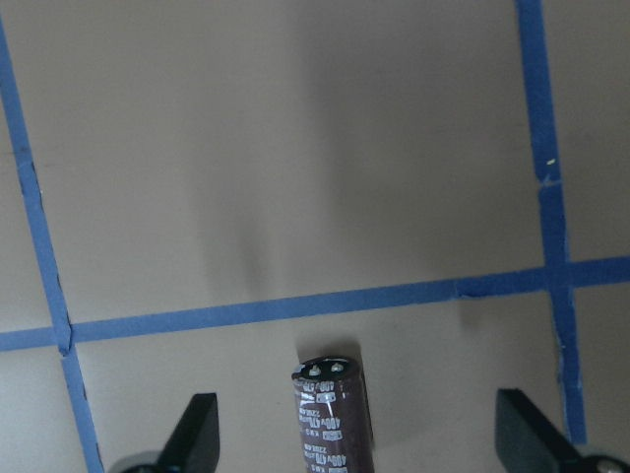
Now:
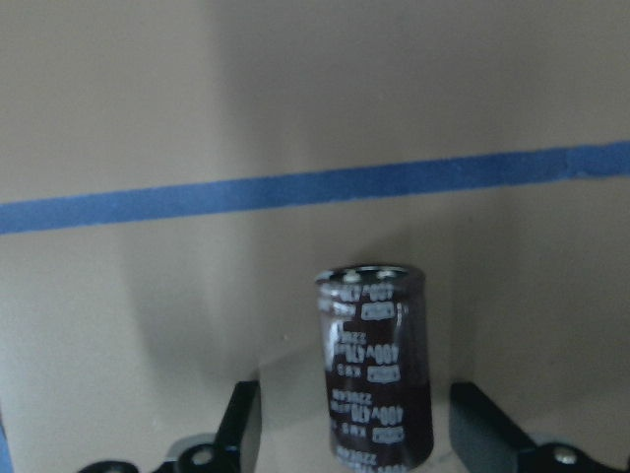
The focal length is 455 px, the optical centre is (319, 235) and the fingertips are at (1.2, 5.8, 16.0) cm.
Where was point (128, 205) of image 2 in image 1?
[176, 321]
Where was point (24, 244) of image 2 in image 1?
[112, 346]
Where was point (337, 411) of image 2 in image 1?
[308, 457]
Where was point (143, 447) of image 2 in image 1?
out of view
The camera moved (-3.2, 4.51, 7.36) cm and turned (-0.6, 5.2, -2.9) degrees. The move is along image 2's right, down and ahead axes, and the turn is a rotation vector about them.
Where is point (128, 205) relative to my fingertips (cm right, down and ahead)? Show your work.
Same point in image 1: (176, 321)
Lens distortion: small
Without the rotation = (176, 321) rotated by (0.6, -5.2, 2.9) degrees = (125, 310)
Shift in y = 310 - 205 = 105 px
Pixels from centre = 310 - 235 = 75 px
Depth = (focal length · move down - pixels from centre · move ahead) / shift = (455 · 4.51 - 75 · 7.36) / 105 = (2052.05 - 552) / 105 = 1500.05 / 105 = 14.3 cm
Right of the camera = (x - centre x) · depth / focal length = (128 - 319) · 14.3 / 455 = -6.0 cm
Down from the camera = (y - centre y) · depth / focal length = (205 - 235) · 14.3 / 455 = -0.9 cm
Offset = (right, down, depth) - fingertips = (-6.0, -0.9, 14.3) - (1.2, 5.8, 16.0) = (-7.2, -6.7, -1.7) cm
Between the fingers? no
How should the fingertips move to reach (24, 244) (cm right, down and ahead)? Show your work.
Same point in image 1: (112, 346)
Lens distortion: small
Without the rotation = (112, 346) rotated by (0.6, -5.2, 2.9) degrees = (55, 334)
Shift in y = 334 - 244 = 90 px
Pixels from centre = 334 - 235 = 99 px
Depth = (focal length · move down - pixels from centre · move ahead) / shift = (455 · 4.51 - 99 · 7.36) / 90 = (2052.05 - 728.64) / 90 = 1323.41 / 90 = 14.7 cm
Right of the camera = (x - centre x) · depth / focal length = (24 - 319) · 14.7 / 455 = -9.5 cm
Down from the camera = (y - centre y) · depth / focal length = (244 - 235) · 14.7 / 455 = 0.3 cm
Offset = (right, down, depth) - fingertips = (-9.5, 0.3, 14.7) - (1.2, 5.8, 16.0) = (-10.7, -5.5, -1.3) cm
Between the fingers? no
